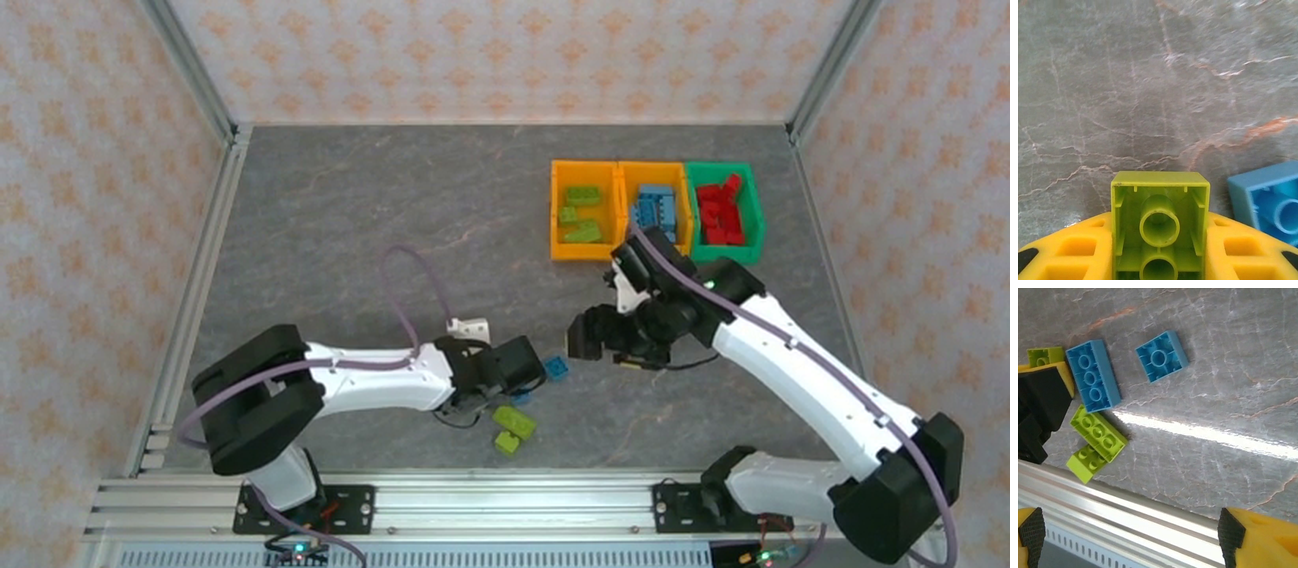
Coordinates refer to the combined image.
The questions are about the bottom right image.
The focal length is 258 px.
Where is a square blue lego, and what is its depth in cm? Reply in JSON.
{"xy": [1162, 356], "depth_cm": 21.4}
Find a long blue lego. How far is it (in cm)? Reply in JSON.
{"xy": [1091, 376], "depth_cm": 24.8}
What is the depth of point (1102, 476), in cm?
30.6
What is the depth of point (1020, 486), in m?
0.391
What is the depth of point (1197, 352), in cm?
21.4
